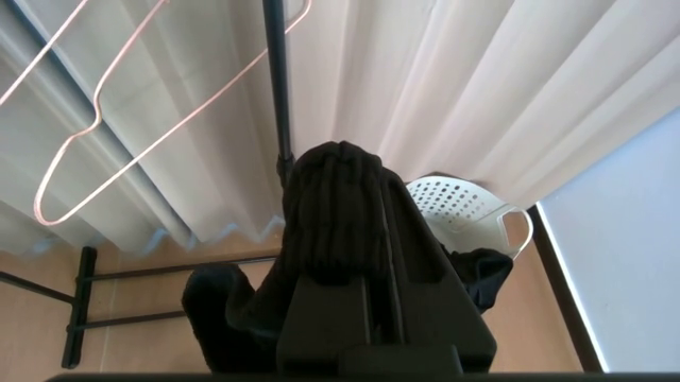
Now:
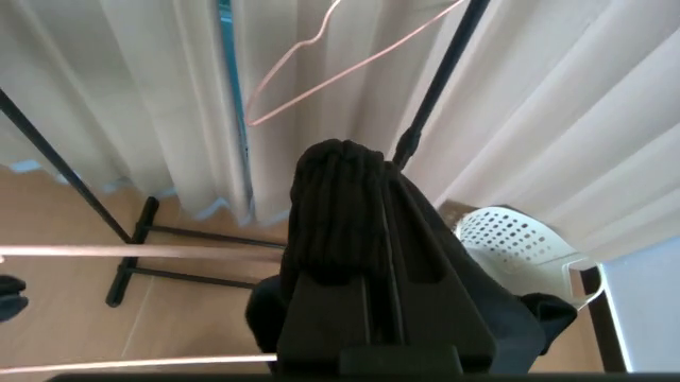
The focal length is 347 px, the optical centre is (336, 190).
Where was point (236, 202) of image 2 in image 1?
[171, 230]
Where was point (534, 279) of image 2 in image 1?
[477, 234]
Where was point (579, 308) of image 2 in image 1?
[515, 256]
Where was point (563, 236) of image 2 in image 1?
[493, 189]
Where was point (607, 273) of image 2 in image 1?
[543, 208]
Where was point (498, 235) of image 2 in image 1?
[437, 200]
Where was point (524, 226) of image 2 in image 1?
[457, 188]
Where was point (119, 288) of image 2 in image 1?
[73, 348]
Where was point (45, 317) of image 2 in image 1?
out of view
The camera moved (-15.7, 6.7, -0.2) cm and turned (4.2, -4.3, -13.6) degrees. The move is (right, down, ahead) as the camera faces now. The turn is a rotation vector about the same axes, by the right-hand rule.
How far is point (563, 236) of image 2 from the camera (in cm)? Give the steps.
Same point in image 1: (493, 189)
Lens distortion: small
With the camera's turn undone = (493, 189) rotated by (-4.2, 4.3, 13.6) degrees = (519, 257)
Parallax in x = 519 - 563 = -44 px
Pixels from centre = 519 - 336 = 183 px
Depth = (focal length * move right - pixels from centre * move ahead) / parallax = (347 * (-15.7) - 183 * (-0.2)) / (-44) = (-5447.9 - (-36.6)) / (-44) = -5411.3 / (-44) = 123.0 cm
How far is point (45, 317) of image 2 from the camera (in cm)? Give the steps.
Same point in image 1: out of view, so can't triangulate
Depth ≈ 110.2 cm
